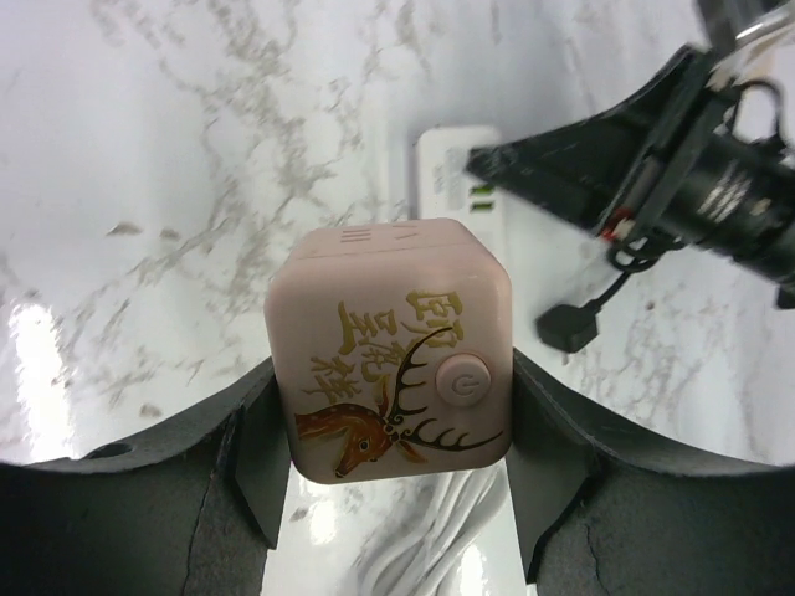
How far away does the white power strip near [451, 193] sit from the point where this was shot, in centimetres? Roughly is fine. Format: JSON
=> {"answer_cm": 31}
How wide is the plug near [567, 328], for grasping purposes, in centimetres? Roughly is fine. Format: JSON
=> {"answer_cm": 4}
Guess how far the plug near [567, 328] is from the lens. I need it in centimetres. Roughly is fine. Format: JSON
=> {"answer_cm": 35}
